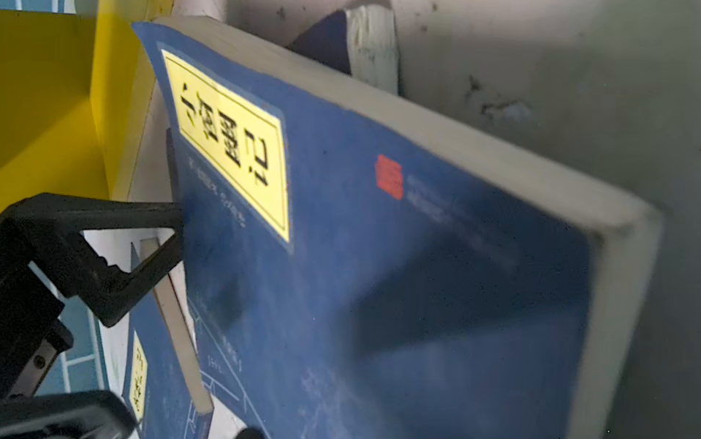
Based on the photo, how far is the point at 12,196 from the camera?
41.9 cm

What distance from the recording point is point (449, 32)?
0.102 meters

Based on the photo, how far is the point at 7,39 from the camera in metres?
0.454

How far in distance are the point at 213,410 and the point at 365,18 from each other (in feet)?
0.804

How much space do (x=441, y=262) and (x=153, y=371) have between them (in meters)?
0.347

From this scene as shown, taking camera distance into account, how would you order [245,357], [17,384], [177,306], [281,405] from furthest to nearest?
[177,306] → [17,384] → [245,357] → [281,405]

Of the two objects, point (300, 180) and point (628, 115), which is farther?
point (300, 180)

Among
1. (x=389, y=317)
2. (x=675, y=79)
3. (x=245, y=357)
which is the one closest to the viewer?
(x=675, y=79)

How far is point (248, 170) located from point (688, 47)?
98mm

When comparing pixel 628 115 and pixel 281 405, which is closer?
pixel 628 115

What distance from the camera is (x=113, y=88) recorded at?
0.381 m

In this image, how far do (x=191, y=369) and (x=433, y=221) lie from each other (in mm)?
269

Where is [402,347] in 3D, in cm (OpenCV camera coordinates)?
(0.9, 2.0, 8.6)

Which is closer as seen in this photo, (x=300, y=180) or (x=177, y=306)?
(x=300, y=180)

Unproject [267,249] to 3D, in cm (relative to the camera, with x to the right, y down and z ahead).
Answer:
(-2.0, 0.7, 13.0)

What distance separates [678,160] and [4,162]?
1.582ft

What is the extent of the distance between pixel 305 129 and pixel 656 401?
74mm

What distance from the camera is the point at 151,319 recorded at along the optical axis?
35.4cm

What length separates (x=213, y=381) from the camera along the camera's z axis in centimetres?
23.5

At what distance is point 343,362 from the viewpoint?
10.7cm

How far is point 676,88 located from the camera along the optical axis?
6.6 centimetres

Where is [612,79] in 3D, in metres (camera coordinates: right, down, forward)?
(0.042, -0.021, 0.074)

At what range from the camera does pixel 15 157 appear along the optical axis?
42.8 cm
